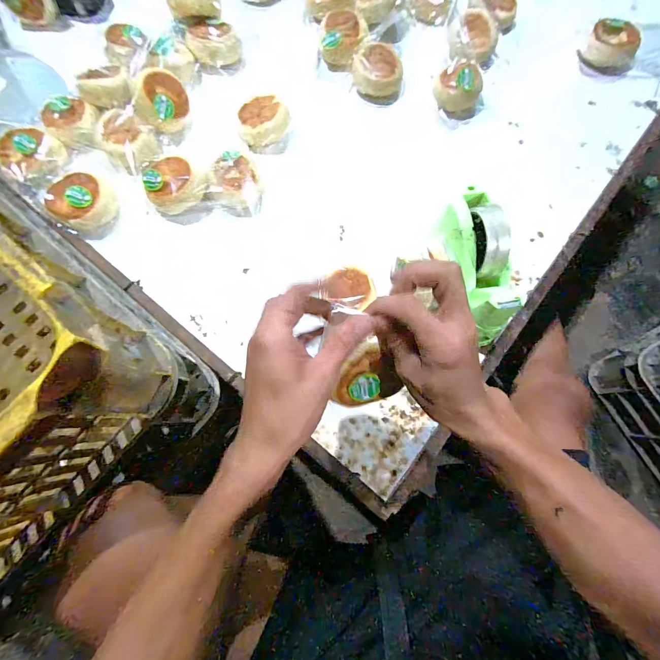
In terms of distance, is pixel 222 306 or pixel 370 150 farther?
pixel 370 150

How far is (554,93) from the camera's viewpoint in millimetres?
629

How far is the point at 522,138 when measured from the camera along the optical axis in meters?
0.599

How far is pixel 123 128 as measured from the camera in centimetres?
53.0

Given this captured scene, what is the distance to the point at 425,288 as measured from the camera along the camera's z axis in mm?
240

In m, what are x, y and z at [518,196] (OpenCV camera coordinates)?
(0.325, -0.230, 0.573)

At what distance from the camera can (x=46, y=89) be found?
24.21 inches

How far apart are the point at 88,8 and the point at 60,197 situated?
48.7 cm

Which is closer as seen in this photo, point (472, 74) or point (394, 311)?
point (394, 311)

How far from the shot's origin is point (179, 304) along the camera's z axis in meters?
0.498

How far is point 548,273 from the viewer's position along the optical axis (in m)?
0.511

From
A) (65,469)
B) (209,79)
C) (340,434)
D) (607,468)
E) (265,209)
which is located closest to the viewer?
(65,469)

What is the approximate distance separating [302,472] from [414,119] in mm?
629

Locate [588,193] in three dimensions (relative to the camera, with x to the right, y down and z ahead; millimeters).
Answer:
(442, -233, 570)

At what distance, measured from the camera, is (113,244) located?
1.695ft

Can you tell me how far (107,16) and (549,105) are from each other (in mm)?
910

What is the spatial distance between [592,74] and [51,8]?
3.453 feet

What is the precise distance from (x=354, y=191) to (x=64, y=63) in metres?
0.623

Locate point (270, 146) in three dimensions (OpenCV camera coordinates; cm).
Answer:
(-10.2, -31.3, 56.7)

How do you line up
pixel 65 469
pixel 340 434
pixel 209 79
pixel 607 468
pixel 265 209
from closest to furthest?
pixel 65 469
pixel 340 434
pixel 265 209
pixel 209 79
pixel 607 468

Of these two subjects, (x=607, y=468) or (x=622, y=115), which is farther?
(x=607, y=468)

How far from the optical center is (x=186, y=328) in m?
0.483

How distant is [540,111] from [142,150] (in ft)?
2.307
